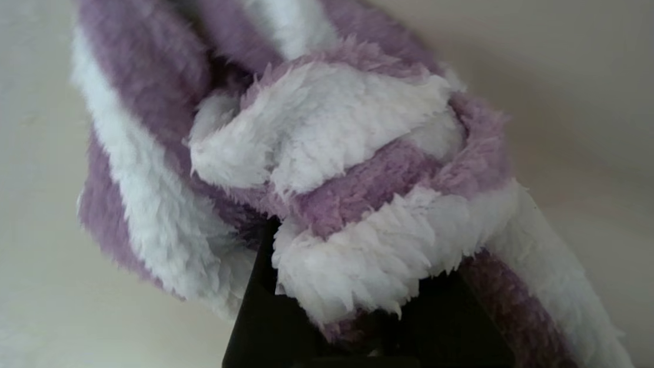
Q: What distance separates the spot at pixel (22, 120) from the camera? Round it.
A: 13 centimeters
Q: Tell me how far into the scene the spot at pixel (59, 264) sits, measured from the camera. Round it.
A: 13 centimeters
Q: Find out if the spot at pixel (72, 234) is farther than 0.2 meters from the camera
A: nope
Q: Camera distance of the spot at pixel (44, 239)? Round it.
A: 13 centimeters
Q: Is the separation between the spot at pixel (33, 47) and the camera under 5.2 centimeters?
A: nope
